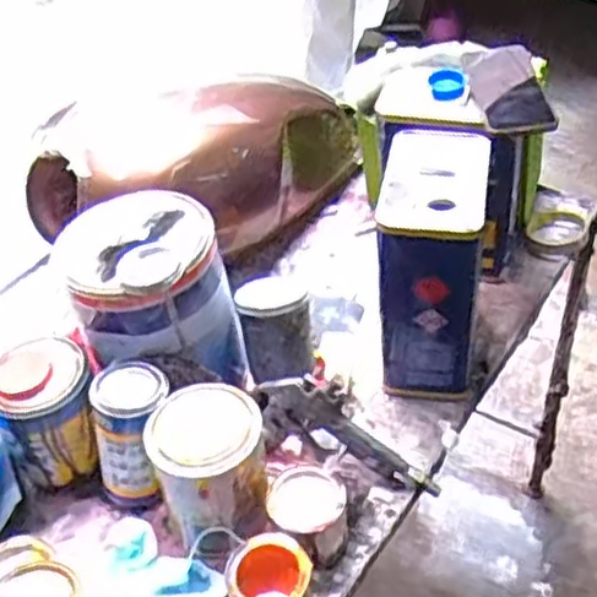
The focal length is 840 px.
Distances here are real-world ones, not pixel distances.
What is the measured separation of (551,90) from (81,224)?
6.883 ft

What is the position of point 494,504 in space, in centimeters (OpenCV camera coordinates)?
(39.3, 41.1, 167.9)

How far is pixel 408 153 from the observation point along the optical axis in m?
0.904

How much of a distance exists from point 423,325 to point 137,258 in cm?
30.5

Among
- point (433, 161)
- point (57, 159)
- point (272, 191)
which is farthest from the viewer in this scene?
point (272, 191)

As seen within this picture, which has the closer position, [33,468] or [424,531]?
[33,468]

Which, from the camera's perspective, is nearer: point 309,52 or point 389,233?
point 389,233

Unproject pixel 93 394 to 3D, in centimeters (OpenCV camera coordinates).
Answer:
(-19.8, 9.2, 82.8)

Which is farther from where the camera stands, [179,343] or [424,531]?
[424,531]

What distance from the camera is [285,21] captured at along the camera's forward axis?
67.72 inches

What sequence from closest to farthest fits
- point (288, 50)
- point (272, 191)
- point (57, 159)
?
point (57, 159) → point (272, 191) → point (288, 50)

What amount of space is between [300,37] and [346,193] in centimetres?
55.4

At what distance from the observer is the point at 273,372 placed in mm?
897

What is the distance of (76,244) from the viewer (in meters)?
0.955

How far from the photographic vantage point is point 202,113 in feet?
3.859

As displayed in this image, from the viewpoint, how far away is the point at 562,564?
1.561m

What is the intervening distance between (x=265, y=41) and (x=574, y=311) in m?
0.899

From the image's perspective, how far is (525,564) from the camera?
1565mm

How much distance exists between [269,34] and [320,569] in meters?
1.256

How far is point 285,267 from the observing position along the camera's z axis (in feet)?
3.843

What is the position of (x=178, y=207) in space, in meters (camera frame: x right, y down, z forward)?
(-0.127, -0.096, 0.891)

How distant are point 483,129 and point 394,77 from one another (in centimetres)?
16.4

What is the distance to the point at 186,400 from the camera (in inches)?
32.35
